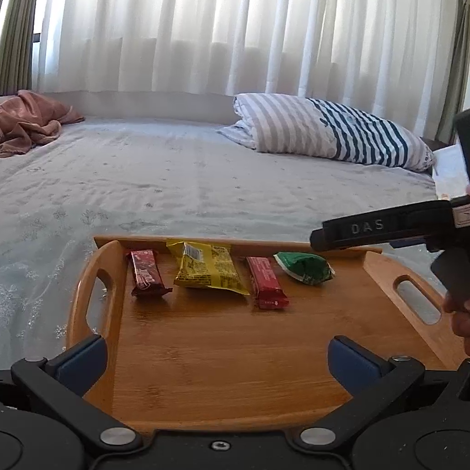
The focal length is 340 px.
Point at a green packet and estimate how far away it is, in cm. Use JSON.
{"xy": [304, 266], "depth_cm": 36.1}
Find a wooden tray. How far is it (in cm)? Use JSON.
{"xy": [222, 370], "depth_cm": 24.9}
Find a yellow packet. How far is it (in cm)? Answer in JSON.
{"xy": [206, 269], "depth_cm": 33.9}
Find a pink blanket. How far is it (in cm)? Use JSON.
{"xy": [26, 124], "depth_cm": 84.7}
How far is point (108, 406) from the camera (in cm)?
20.0
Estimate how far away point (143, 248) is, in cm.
38.0
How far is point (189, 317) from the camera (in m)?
0.299
